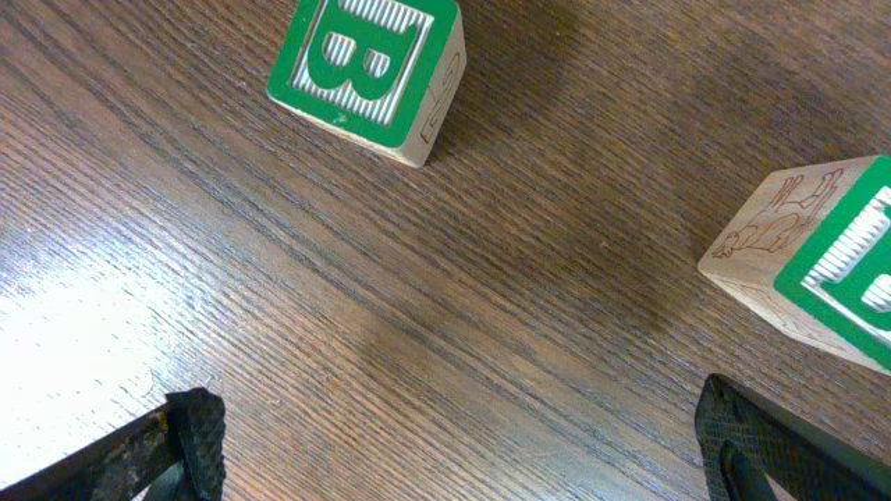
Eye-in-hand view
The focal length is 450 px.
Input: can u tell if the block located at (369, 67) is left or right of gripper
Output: left
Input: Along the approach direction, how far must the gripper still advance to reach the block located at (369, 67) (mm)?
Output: 22 millimetres
